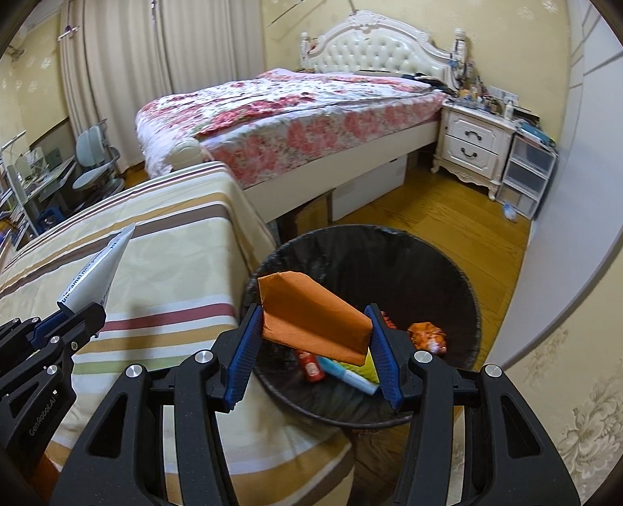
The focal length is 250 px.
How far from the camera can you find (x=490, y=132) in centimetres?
111.2

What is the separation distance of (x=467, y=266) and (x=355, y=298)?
903 millimetres

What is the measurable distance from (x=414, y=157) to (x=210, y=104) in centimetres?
138.2

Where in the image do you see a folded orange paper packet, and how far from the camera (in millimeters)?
(310, 311), 108 millimeters

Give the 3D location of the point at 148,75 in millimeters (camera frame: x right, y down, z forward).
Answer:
(-1753, -1886, 1668)

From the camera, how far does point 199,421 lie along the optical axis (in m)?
0.046

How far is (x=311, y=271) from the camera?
336 mm

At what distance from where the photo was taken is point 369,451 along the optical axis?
1.705 feet

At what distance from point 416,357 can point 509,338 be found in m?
0.776

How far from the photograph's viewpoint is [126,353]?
0.475ft

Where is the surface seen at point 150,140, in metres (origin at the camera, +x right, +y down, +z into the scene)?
(-0.661, -0.453, 0.769)

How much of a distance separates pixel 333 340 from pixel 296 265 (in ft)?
0.736

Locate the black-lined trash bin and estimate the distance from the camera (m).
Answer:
[454, 279], 0.276 m

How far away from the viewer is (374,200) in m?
1.379

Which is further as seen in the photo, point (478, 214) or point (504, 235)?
point (478, 214)

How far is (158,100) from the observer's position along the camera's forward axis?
1.414 metres

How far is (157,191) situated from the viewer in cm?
34.1

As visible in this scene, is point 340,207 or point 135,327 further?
point 340,207

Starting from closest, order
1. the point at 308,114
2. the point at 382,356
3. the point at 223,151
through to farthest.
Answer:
1. the point at 382,356
2. the point at 223,151
3. the point at 308,114
